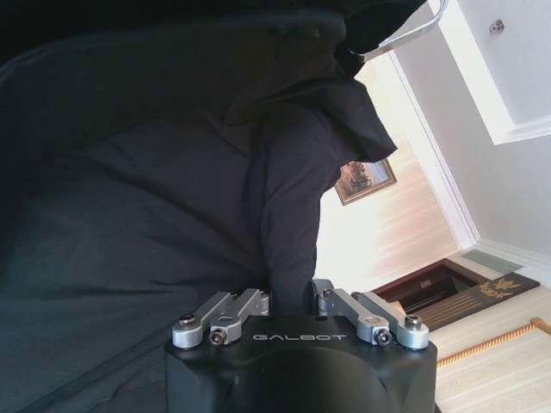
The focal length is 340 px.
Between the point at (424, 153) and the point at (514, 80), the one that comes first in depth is the point at (514, 80).
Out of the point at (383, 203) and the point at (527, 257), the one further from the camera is the point at (383, 203).
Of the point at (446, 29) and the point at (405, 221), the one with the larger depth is the point at (405, 221).
